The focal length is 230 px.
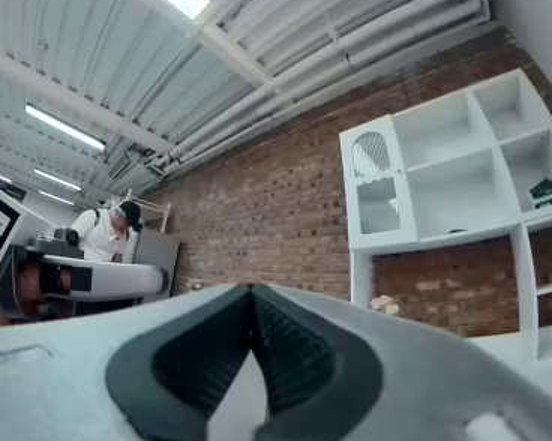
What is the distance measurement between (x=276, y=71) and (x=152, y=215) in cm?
271.1

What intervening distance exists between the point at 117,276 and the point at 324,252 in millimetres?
1495

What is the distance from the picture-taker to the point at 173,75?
1986 millimetres

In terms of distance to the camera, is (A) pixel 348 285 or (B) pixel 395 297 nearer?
(B) pixel 395 297

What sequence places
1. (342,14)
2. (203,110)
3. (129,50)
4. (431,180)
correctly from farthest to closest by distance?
(203,110), (129,50), (342,14), (431,180)

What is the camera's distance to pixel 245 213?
7.218 feet

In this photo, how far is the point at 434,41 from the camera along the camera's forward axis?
1115 mm

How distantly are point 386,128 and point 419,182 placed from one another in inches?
13.24

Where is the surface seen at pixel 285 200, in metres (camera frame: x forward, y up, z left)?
(1.907, 0.167, -0.083)

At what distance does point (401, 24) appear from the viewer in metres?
1.098

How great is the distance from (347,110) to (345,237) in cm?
103.9

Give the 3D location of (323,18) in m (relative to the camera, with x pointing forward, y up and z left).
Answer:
(1.386, 1.609, -0.435)

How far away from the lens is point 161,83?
2.060 meters

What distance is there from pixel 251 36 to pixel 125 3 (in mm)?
1197

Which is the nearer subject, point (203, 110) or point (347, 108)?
point (347, 108)

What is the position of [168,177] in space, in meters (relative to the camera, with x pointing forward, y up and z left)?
(3.833, 0.733, 1.968)

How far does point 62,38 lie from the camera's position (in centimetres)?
128.1

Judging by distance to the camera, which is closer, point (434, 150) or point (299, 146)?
point (434, 150)

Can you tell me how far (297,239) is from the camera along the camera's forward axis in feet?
5.725

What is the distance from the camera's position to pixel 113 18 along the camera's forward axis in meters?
1.226

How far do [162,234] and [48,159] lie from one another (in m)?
4.766

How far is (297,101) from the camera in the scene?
1.903 m

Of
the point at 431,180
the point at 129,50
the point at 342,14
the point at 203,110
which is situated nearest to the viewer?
the point at 431,180
